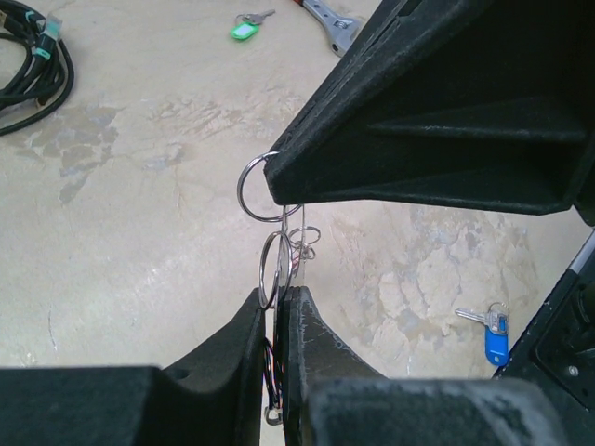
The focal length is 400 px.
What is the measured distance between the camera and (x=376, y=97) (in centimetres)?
9.4

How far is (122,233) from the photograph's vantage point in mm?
348

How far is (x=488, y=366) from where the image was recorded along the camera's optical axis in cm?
36.1

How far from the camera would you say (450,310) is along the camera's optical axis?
38.0 cm

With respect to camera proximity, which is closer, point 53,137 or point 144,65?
point 53,137

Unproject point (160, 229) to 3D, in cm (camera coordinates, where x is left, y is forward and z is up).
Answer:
(12.2, 35.7, -0.5)

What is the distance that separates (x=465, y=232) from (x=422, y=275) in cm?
8.0

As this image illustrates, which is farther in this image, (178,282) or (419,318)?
(419,318)

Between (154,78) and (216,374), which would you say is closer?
(216,374)

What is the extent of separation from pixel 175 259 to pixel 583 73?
0.318m

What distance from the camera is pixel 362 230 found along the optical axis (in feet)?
1.318

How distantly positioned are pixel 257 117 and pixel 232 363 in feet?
1.290

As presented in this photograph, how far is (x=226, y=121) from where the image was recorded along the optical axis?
431 mm

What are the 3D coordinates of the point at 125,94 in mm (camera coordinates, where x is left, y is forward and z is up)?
(179, 420, 135)

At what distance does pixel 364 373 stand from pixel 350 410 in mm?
52

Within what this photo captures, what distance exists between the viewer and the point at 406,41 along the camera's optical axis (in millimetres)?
83

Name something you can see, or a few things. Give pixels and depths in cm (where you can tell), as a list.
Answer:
- small split ring [260,186]
- thin silvery keyring [274,266]
- blue-tagged key [491,333]: 37.4 cm
- green-tagged key [245,28]: 50.1 cm

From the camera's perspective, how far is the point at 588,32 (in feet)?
0.261
